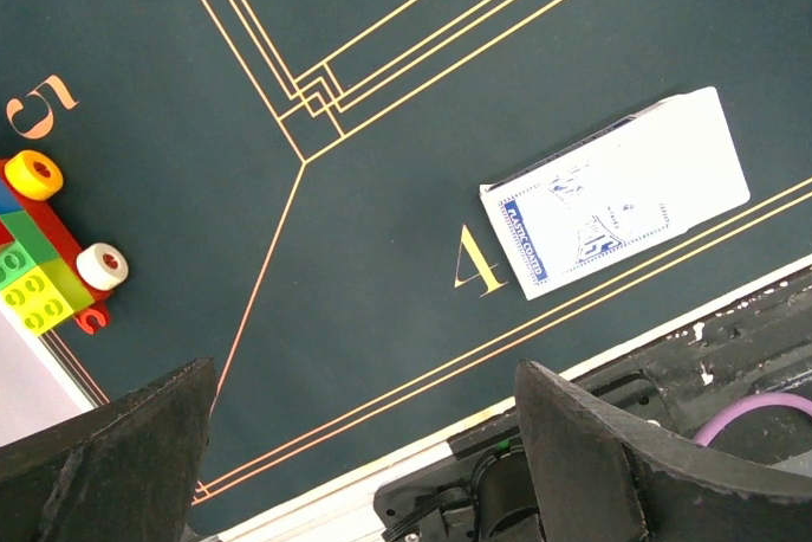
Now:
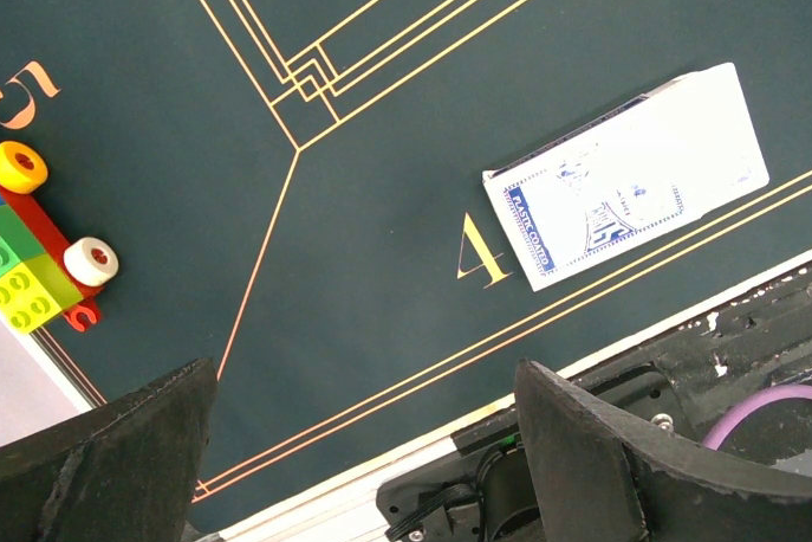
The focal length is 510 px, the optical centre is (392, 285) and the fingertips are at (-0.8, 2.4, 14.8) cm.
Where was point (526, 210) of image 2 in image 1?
[520, 222]
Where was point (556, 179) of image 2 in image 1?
[549, 193]
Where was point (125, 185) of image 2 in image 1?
[137, 193]
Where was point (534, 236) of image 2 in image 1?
[528, 247]
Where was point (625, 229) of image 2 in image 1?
[615, 241]
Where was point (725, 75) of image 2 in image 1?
[707, 98]
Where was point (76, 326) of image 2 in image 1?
[85, 328]
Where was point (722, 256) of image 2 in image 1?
[707, 268]
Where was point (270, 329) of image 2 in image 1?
[272, 334]
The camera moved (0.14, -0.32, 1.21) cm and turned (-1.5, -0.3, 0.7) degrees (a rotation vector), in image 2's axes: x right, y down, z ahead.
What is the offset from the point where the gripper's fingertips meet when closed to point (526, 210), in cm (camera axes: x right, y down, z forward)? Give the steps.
Same point in image 1: (520, 222)
Lens distortion: small
Without the rotation = (520, 222) rotated by (1.5, 0.3, -0.7) degrees = (522, 207)
Disparity in x = 522 - 526 = -4 px, too small to triangulate
Estimated depth ≈ 26.0 cm
Right of the camera = (x - centre x) · depth / focal length = (526 - 392) · 26.0 / 510 = 6.8 cm
Down from the camera = (y - centre y) · depth / focal length = (210 - 285) · 26.0 / 510 = -3.8 cm
From the fingertips = (right, down, depth) - fingertips = (6.8, -3.8, 26.0) - (-0.8, 2.4, 14.8) = (7.6, -6.2, 11.2) cm
Between the fingers? no
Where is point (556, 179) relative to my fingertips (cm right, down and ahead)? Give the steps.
Same point in image 1: (549, 193)
Lens distortion: small
Without the rotation = (549, 193) rotated by (1.5, 0.3, -0.7) degrees = (552, 177)
Disparity in x = 552 - 556 = -4 px, too small to triangulate
Estimated depth ≈ 25.4 cm
Right of the camera = (x - centre x) · depth / focal length = (556 - 392) · 25.4 / 510 = 8.2 cm
Down from the camera = (y - centre y) · depth / focal length = (179 - 285) · 25.4 / 510 = -5.3 cm
From the fingertips = (right, down, depth) - fingertips = (8.2, -5.3, 25.4) - (-0.8, 2.4, 14.8) = (9.0, -7.7, 10.6) cm
Between the fingers? no
